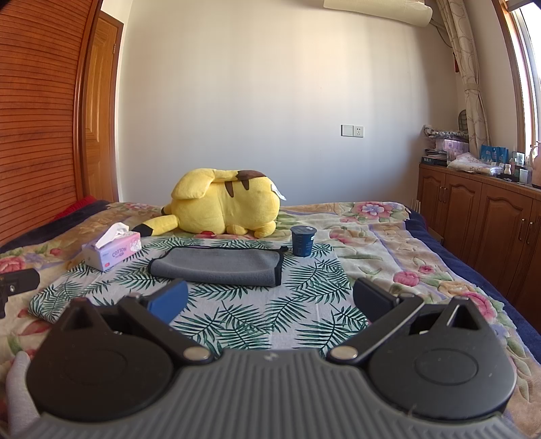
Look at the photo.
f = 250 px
Checking: how far is the point at x=109, y=165 from my camera right now? (Unit: m)
1.69 metres.

What distance is the point at x=237, y=121 from the camera at? (Unit: m)
1.69 metres.

How far back from the lens is the point at x=477, y=148? (Unit: m)
1.18 metres.

When you look at this photo, can you tell me which of the two, the point at x=455, y=156 or the point at x=91, y=206, is positioned farther away from the camera that took it?
The point at x=455, y=156.

what depth is the point at x=337, y=44 at
(Unit: m)
1.46 metres.

The point at x=285, y=160 — depth? (Unit: m)
1.75 metres.

Compute the norm of the vector from the point at x=109, y=165 to the point at x=477, y=148. (Unit: m)
2.73 metres.

